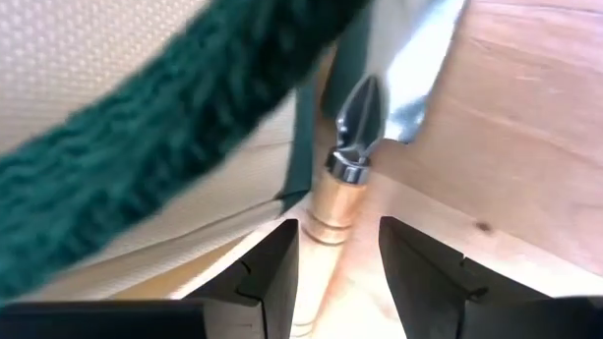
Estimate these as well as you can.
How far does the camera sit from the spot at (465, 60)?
About 89 millimeters.
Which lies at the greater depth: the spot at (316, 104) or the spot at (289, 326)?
The spot at (316, 104).
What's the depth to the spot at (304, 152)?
About 118 millimeters.
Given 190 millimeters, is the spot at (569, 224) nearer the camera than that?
Yes.
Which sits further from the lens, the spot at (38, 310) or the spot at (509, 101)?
The spot at (509, 101).
